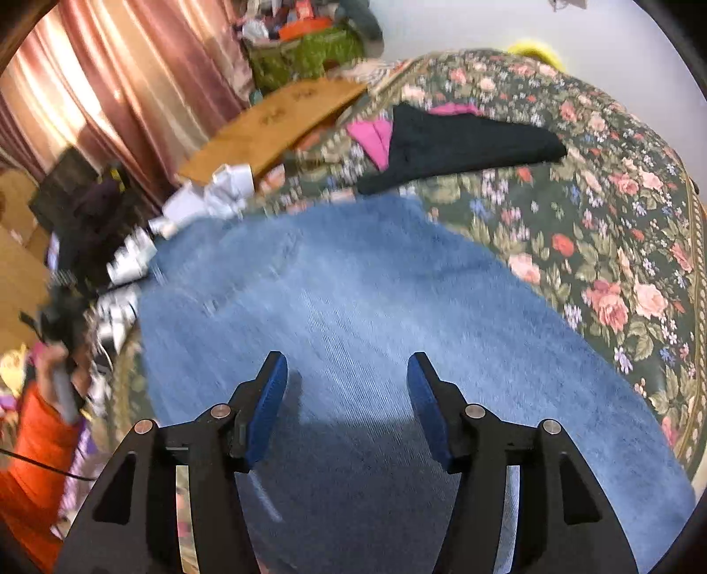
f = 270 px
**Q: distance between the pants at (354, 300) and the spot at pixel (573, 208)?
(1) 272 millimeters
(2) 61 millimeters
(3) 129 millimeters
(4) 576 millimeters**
1

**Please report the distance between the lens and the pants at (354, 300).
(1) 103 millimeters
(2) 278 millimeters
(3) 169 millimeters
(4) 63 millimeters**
3

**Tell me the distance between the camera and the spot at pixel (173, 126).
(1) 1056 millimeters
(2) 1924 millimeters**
1

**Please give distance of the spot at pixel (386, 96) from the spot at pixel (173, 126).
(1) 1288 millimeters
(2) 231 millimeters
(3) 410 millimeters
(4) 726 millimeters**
1

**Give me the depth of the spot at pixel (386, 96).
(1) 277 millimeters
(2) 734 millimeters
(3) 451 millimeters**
3

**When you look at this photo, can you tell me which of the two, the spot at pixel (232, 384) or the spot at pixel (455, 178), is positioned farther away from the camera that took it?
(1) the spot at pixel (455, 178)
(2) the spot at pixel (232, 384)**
1

